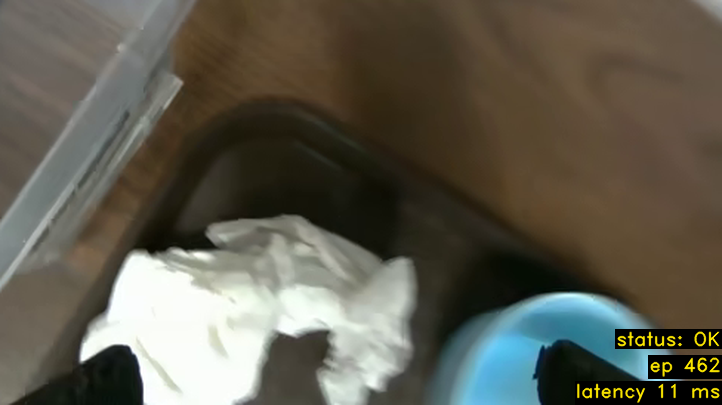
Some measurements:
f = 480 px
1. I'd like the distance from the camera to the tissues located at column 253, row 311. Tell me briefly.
I'd estimate 17.6 cm.
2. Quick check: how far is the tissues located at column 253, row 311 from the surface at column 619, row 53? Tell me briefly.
Around 27.8 cm, point to point.
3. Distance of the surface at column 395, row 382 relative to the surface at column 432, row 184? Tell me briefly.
~10.3 cm
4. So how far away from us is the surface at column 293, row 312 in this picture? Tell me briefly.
18.4 cm.
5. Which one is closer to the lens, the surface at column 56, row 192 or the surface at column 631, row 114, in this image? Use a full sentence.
It looks like the surface at column 56, row 192 is nearer.
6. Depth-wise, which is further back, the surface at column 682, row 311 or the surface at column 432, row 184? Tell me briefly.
It would be the surface at column 682, row 311.
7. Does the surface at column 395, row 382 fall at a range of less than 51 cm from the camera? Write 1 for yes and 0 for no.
1
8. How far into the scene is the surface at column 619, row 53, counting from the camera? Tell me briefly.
31.1 cm.
